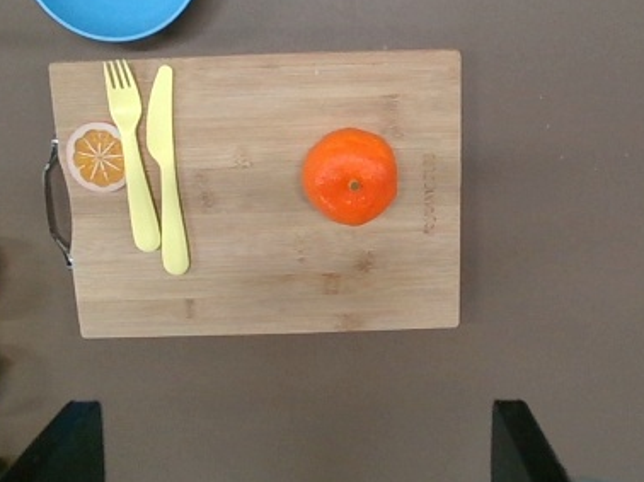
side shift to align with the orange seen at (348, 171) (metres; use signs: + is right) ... 0.015
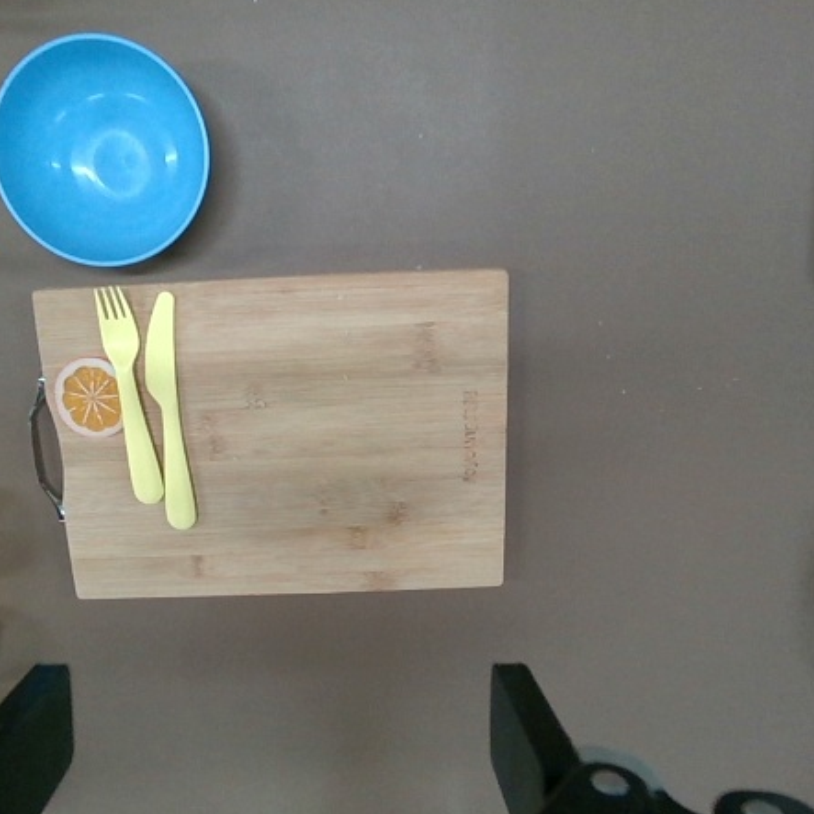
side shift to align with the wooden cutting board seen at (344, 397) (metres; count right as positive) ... 0.022
